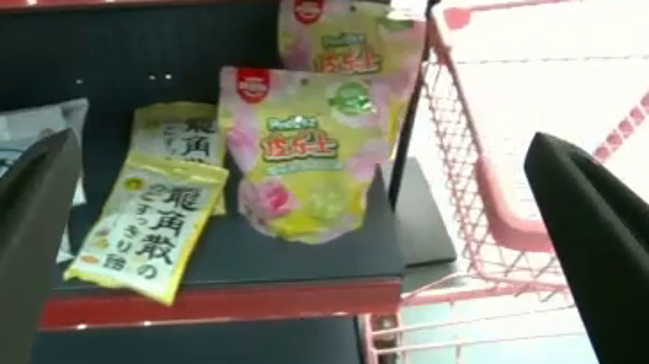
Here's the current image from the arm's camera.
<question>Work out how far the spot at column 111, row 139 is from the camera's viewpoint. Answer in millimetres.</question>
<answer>773 mm</answer>
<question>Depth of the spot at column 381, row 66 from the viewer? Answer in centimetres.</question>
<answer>71.0 cm</answer>
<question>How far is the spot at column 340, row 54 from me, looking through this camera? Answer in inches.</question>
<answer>27.7 in</answer>
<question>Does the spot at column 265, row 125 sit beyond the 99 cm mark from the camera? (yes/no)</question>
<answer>no</answer>
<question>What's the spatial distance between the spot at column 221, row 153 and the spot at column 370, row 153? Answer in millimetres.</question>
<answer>221 mm</answer>
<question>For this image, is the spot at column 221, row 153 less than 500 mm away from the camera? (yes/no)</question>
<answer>no</answer>
